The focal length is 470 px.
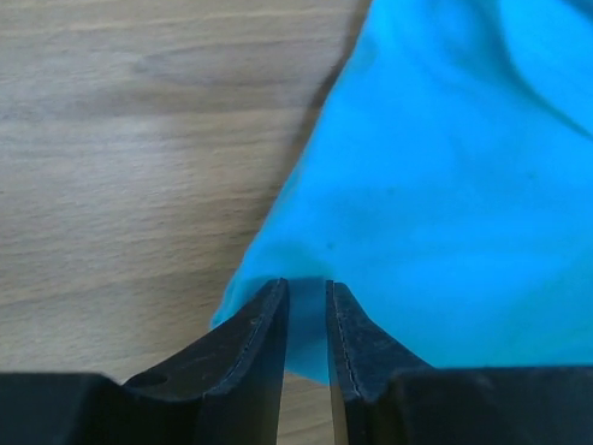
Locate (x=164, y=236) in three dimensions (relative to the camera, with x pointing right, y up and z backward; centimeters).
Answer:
(-4.4, -0.5, -15.8)

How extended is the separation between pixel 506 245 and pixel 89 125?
0.469ft

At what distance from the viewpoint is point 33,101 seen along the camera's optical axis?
0.14m

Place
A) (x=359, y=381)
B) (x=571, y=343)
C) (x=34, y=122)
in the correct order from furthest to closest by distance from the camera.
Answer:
(x=571, y=343)
(x=34, y=122)
(x=359, y=381)

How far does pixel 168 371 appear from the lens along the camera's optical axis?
0.08 metres

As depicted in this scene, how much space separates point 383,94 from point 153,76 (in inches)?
2.83

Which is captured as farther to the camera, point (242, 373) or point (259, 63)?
point (259, 63)

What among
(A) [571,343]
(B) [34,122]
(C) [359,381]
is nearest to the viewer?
(C) [359,381]

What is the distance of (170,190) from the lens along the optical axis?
0.16m

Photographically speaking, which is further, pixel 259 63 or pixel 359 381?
pixel 259 63

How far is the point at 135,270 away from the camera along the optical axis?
15.9cm

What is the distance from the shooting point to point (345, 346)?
0.09 metres

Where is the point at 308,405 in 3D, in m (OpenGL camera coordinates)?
(0.005, -0.070, -0.177)

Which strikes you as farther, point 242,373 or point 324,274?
point 324,274

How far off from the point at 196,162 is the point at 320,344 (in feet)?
0.24

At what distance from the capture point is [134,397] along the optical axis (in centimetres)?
4.0

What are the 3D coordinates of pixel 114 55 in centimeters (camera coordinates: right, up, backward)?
(-5.5, 5.0, -14.6)

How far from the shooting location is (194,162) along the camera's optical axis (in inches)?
6.11

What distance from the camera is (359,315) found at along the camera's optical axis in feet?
0.35

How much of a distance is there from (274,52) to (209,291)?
0.270 feet

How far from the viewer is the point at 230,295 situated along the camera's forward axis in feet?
0.50

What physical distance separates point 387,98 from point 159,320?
0.11 metres

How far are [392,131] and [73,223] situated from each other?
106 mm
